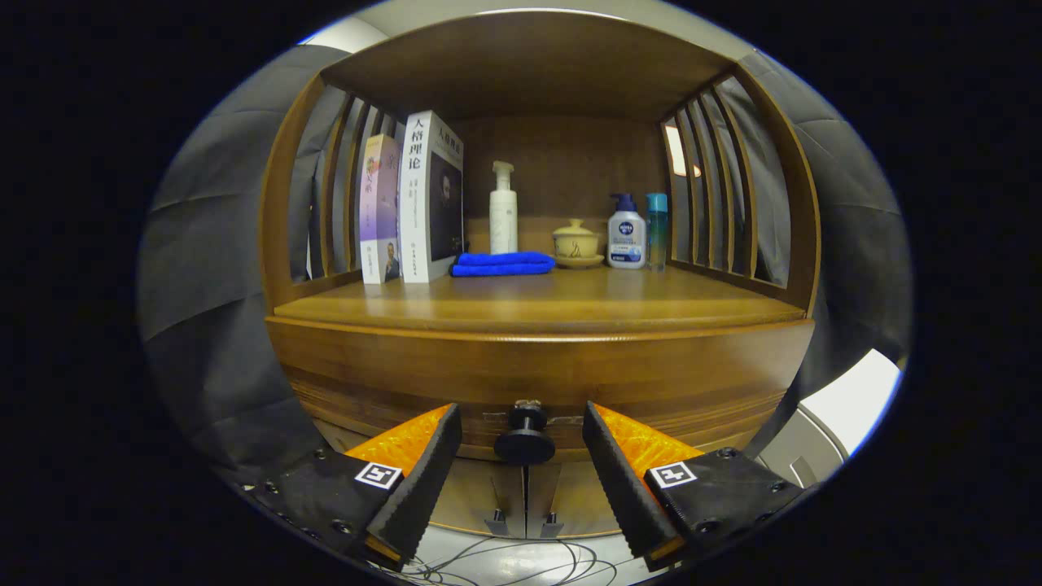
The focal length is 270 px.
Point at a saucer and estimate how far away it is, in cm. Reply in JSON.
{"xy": [579, 262], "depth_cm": 38.4}
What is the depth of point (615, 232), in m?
0.40
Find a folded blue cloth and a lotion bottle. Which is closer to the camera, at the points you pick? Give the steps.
Folded blue cloth: pixel (502, 263), depth ≈ 34.5 cm
Lotion bottle: pixel (626, 232), depth ≈ 38.8 cm
Comparison: 34.5 < 38.8
Closer: folded blue cloth
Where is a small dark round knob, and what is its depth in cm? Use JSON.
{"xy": [525, 439], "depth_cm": 12.3}
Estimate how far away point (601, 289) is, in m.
0.26
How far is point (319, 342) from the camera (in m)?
0.17
